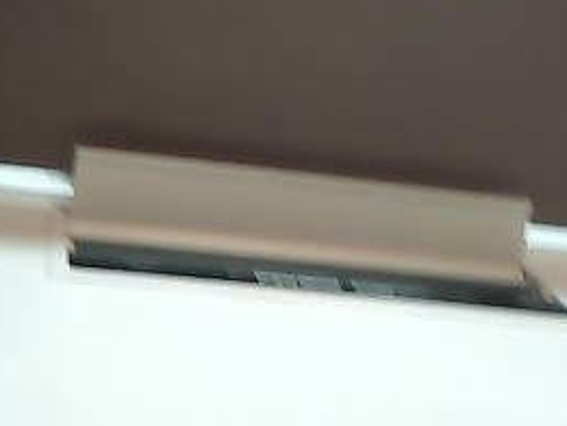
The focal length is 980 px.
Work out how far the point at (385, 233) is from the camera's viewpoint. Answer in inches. 31.1
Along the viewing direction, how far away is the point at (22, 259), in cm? 65.2
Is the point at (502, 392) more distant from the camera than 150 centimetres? No.
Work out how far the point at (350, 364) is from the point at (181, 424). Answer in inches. 5.3
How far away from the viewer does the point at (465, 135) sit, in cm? 81.8
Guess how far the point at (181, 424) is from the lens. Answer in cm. 51.3
